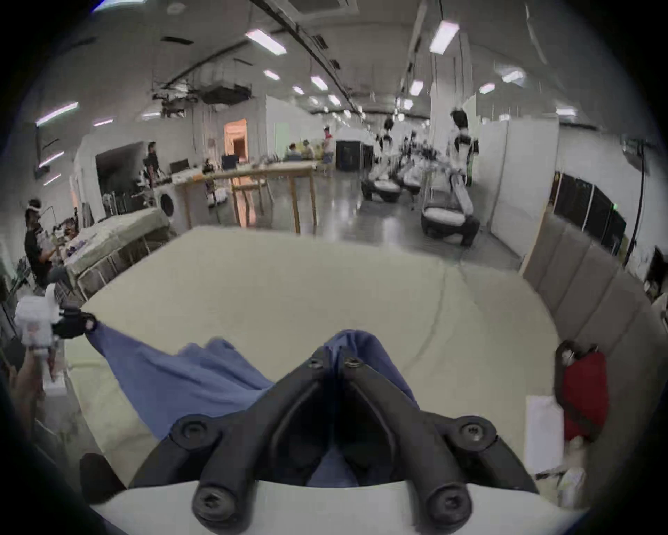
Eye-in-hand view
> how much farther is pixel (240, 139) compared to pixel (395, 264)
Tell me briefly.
About 495.4 centimetres further away.
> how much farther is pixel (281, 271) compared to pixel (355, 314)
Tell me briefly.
About 17.2 centimetres further away.
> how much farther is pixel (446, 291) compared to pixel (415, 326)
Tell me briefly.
About 12.4 centimetres further away.
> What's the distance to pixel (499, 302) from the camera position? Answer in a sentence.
It's roughly 54.8 centimetres from the lens.
